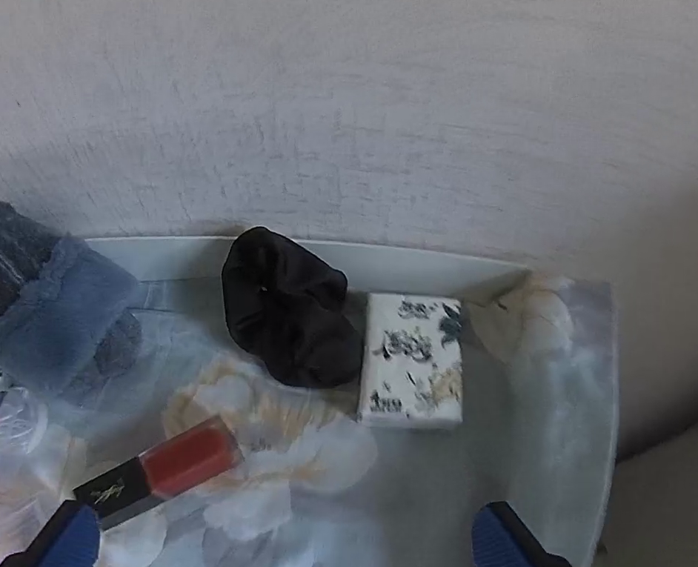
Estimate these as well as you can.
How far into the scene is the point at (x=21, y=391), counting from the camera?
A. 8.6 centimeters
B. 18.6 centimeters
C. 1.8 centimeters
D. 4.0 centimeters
B
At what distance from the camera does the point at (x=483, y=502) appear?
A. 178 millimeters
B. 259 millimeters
A
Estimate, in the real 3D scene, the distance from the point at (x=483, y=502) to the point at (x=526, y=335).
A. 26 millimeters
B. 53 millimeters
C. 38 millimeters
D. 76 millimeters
D
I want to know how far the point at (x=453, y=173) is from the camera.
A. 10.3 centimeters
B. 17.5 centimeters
B
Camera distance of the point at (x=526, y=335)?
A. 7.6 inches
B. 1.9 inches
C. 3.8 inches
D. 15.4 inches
A
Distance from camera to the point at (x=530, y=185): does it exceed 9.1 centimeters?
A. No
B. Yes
B
